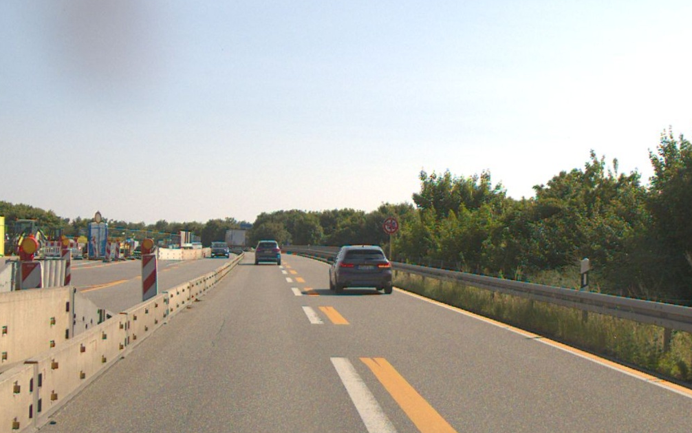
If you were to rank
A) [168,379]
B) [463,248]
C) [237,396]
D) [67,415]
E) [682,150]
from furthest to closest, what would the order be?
[463,248]
[682,150]
[168,379]
[237,396]
[67,415]

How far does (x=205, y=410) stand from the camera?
10156 millimetres

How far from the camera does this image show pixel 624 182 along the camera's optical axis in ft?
126

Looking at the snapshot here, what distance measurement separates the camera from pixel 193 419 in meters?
9.57

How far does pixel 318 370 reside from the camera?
1341 cm

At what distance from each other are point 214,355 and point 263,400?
421 cm

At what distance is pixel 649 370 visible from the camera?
14.0m

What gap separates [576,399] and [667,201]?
1762 cm

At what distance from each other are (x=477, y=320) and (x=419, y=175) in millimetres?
49336

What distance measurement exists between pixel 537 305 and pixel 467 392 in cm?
1016

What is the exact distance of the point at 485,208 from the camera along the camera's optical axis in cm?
5786

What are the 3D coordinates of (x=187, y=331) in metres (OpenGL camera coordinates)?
(-2.68, -1.85, -18.66)

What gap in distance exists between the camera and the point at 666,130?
93.1 ft

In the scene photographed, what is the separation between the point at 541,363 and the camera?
14612 millimetres

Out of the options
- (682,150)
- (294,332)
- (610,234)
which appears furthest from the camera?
(610,234)

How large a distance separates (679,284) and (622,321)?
9.48 meters

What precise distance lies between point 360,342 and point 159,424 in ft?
26.7

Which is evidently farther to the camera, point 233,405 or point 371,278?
point 371,278

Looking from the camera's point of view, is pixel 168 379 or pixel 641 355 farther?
pixel 641 355

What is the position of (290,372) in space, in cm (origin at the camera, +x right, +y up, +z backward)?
(-65, -175, -1307)

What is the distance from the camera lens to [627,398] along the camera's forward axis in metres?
11.4

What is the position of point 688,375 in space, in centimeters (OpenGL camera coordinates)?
(403, -179, -1327)

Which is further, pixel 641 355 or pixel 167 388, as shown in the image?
pixel 641 355
